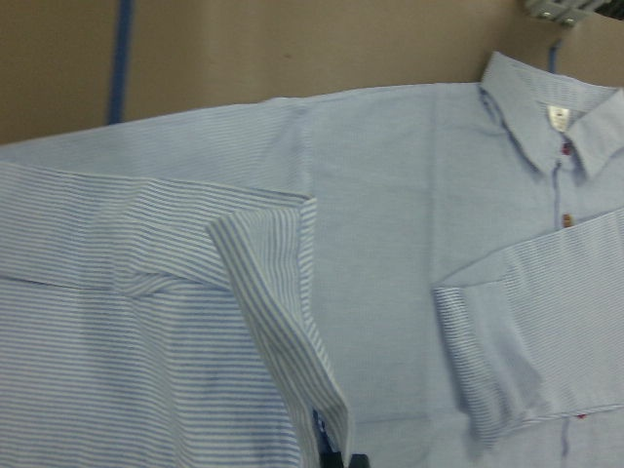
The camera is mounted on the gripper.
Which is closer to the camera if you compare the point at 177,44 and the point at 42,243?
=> the point at 42,243
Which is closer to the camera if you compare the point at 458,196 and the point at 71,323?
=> the point at 71,323
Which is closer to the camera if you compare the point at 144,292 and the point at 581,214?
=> the point at 144,292
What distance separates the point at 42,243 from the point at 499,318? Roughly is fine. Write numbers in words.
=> thirty-four centimetres
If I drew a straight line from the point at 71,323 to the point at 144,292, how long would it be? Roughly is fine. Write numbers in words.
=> four centimetres
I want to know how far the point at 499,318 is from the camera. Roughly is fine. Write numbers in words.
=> thirty-seven centimetres
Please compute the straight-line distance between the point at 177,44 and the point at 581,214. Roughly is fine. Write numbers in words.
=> thirty-eight centimetres
